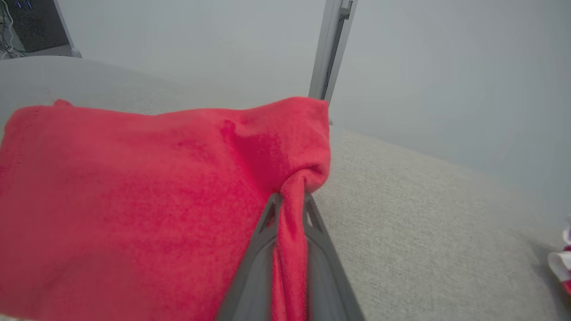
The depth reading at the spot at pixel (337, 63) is 21.2 in.
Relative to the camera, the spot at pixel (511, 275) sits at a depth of 6.0 in.
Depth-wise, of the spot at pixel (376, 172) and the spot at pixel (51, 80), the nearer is the spot at pixel (376, 172).
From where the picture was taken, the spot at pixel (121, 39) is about 28.7 in away.
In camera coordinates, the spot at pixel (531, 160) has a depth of 19.0 in.
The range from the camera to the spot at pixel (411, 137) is 22.2 in.
